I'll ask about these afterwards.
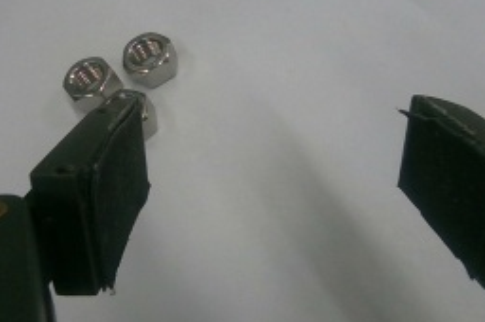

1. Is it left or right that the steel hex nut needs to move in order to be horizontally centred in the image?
Right
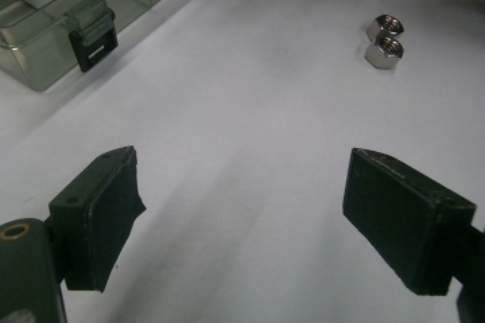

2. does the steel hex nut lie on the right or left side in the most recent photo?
Right
